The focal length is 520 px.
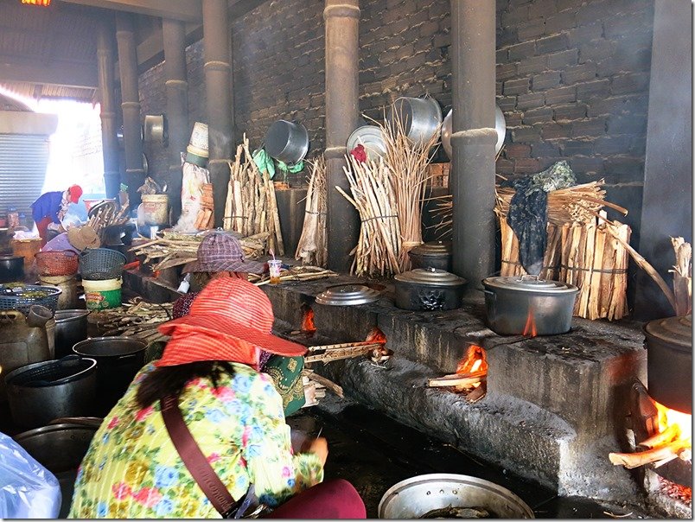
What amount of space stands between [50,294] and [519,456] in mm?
4722

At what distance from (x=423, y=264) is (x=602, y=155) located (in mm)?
1919

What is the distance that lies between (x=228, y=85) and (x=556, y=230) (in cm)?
701

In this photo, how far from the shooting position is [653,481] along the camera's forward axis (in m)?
2.95

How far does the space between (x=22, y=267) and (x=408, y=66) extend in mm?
7265

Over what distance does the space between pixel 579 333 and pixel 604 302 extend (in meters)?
0.58

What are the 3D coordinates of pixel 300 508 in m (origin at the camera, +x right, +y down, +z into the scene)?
(-0.16, 0.84, 1.74)

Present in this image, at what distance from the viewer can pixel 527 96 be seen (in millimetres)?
5312

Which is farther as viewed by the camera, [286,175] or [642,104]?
[286,175]

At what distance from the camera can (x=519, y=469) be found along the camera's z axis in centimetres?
324

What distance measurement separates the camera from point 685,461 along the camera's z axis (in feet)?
9.10

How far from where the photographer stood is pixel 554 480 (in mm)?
3025

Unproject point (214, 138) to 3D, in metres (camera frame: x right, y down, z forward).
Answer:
(-2.40, -2.21, 9.34)

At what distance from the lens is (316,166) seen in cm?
761

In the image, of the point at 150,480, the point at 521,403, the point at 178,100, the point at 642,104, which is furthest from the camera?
the point at 178,100

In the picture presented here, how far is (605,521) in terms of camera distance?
257cm

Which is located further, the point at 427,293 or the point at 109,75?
the point at 109,75

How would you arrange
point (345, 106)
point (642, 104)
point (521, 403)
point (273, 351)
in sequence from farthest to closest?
point (345, 106), point (642, 104), point (521, 403), point (273, 351)

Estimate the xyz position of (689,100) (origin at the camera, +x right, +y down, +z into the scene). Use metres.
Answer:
(2.47, -1.16, 3.73)

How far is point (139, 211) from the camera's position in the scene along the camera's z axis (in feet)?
35.2

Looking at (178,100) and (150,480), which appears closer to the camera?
(150,480)

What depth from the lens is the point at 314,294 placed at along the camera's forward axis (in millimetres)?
5383

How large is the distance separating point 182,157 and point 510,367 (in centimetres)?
922
